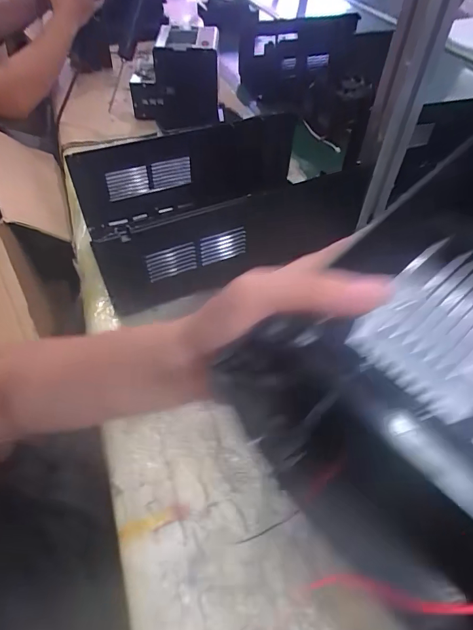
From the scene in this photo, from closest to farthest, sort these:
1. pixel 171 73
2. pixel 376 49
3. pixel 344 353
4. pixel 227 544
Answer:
pixel 344 353, pixel 227 544, pixel 171 73, pixel 376 49

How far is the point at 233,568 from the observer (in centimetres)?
33.7

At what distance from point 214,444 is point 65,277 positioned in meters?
0.834

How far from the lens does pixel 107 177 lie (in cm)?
57.3

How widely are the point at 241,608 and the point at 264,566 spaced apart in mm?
35

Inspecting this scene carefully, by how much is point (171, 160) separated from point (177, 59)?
1.030 ft

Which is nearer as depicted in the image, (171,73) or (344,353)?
(344,353)

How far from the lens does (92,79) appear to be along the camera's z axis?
1.013 m

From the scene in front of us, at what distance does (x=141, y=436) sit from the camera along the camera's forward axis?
1.347ft

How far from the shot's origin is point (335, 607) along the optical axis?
1.043ft

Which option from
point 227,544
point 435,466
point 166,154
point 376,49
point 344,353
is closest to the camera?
point 435,466

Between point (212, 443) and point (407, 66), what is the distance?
0.446 metres

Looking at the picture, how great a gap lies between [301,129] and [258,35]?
1.576 ft

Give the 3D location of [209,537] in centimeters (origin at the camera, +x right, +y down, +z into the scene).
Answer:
(-2.3, 19.5, 35.0)

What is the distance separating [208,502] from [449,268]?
287 mm

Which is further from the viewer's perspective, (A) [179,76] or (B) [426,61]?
(A) [179,76]

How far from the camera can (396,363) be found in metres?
0.207

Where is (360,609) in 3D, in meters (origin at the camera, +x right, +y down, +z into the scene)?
(0.098, 0.233, 0.317)

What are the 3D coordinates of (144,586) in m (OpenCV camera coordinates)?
(-0.075, 0.221, 0.327)

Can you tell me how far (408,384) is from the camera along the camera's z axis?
19.8 cm

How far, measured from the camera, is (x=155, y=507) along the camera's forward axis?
0.365 metres

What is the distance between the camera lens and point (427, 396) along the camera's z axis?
19.2 cm
